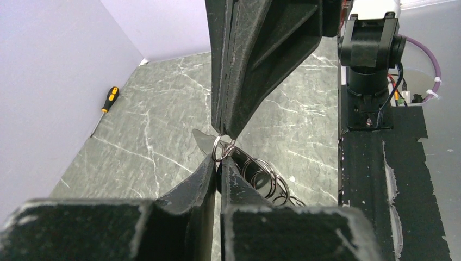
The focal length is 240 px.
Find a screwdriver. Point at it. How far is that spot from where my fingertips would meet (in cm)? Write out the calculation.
Where the fingertips would meet: pixel (220, 159), depth ≈ 14.9 cm
Screwdriver: pixel (112, 94), depth ≈ 78.1 cm
Forward = object depth - fingertip depth = 78.1 - 14.9 = 63.2 cm
Right of the fingertips ≈ -38.6 cm
Down from the fingertips ≈ -14.2 cm
Straight-line distance = sqrt(forward^2 + right^2 + down^2) = sqrt(63.2^2 + (-38.6)^2 + (-14.2)^2) = 75.4 cm
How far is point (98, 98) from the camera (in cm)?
75.8
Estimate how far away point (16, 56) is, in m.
0.565
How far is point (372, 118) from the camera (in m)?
0.401
